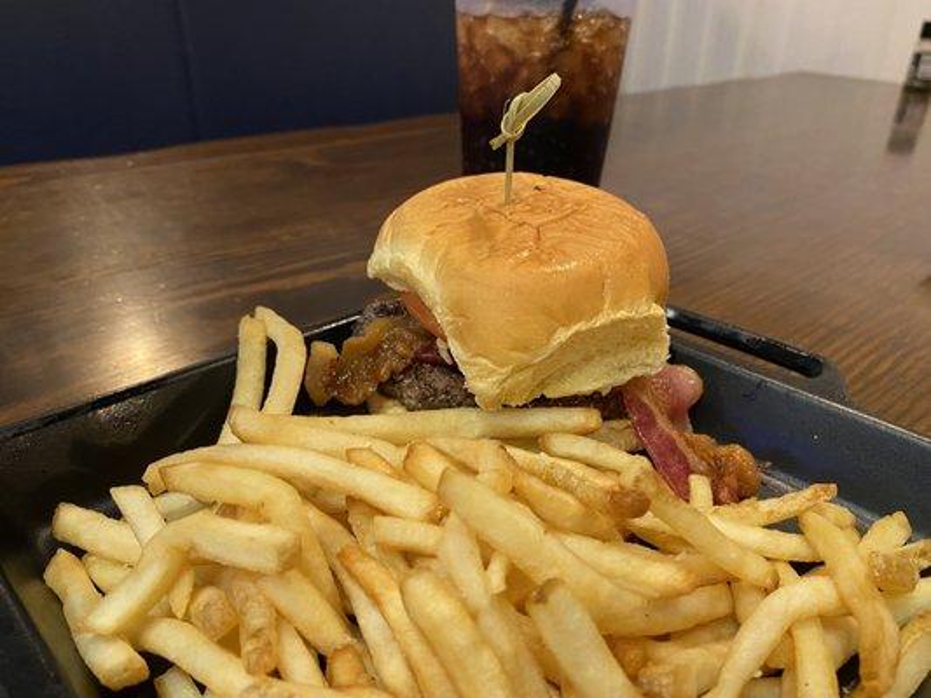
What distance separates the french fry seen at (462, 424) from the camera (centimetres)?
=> Maybe 39.5 cm.
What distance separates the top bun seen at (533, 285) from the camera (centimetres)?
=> Maybe 39.6 cm.
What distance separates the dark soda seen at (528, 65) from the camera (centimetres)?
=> Maybe 54.3 cm.
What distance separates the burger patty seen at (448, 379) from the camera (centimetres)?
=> Maybe 43.2 cm.
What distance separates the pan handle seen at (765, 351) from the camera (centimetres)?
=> Maybe 46.3 cm.
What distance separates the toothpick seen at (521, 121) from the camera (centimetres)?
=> Maybe 39.3 cm.
